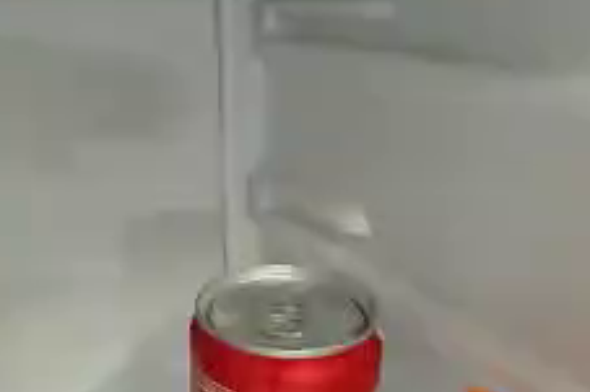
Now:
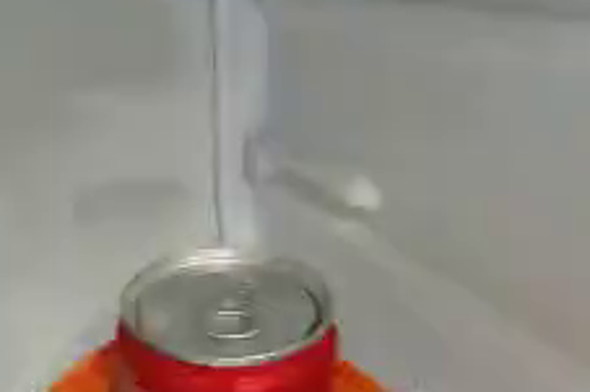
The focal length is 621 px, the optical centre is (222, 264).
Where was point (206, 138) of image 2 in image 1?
[212, 179]
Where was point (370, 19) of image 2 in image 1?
[360, 71]
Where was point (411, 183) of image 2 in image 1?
[400, 212]
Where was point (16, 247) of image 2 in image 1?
[37, 279]
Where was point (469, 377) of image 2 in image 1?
[457, 386]
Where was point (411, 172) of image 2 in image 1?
[400, 203]
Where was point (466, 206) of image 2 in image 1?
[449, 230]
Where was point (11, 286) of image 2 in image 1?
[31, 315]
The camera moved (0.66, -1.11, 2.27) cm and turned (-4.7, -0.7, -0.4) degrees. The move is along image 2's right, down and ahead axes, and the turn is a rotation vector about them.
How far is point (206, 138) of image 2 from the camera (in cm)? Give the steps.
In image 1: (212, 179)
Lens distortion: small
Corrected for the turn = (212, 179) rotated by (4.7, 0.7, 0.4) degrees = (220, 126)
Shift in x = 220 - 206 = 14 px
Pixels from centre = 220 - 222 = -2 px
Depth = (focal length * move right - pixels from centre * move ahead) / shift = (621 * 0.66 - (-2) * 2.27) / 14 = (409.86 - (-4.54)) / 14 = 414.4 / 14 = 29.6 cm
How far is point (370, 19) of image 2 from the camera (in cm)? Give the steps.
In image 1: (360, 71)
Lens distortion: small
Corrected for the turn = (360, 71) rotated by (4.7, 0.7, 0.4) degrees = (374, 14)
Shift in y = 14 - 19 = -5 px, too small to triangulate
Depth by eye: about 21.1 cm
